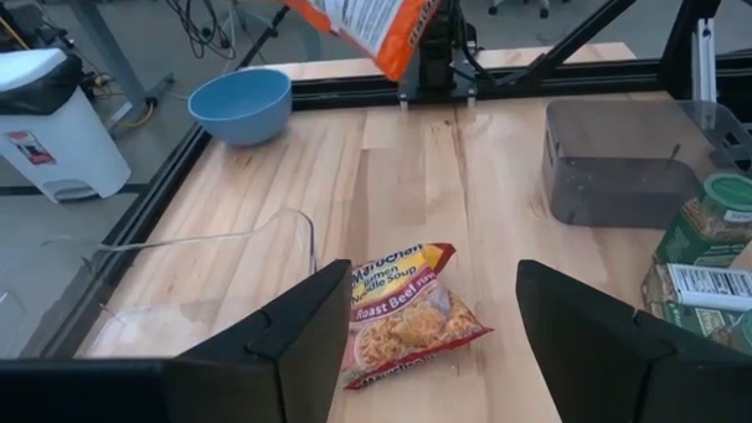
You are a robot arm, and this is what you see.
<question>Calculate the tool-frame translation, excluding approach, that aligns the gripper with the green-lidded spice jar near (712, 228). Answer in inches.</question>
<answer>To line the gripper up with the green-lidded spice jar near (712, 228) in its own frame, it should move 9.4 in right and 2.7 in down.</answer>
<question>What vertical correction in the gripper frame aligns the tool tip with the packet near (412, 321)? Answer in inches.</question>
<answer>The gripper's vertical error to the packet near (412, 321), expressed in its own frame, is 5.7 in down.</answer>
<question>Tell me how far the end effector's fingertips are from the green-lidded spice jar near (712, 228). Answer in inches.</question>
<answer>Around 12.5 in to the green-lidded spice jar near (712, 228).</answer>
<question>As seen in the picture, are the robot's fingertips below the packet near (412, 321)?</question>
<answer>No.</answer>
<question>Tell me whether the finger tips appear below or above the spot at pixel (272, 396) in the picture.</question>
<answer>In the picture, the finger tips are above the spot at pixel (272, 396).</answer>
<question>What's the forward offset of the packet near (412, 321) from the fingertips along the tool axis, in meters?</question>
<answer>0.180 m from the fingertips.</answer>
